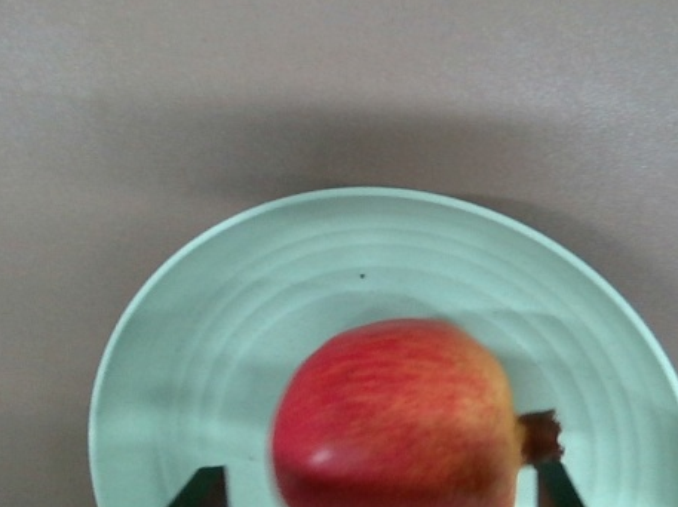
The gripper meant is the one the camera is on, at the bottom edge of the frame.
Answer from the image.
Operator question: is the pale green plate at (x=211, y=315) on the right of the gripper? nope
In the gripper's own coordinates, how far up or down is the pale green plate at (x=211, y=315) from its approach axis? up 43 millimeters
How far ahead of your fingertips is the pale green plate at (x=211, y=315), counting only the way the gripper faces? 58 millimeters
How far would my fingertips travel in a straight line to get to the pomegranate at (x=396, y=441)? 24 millimeters
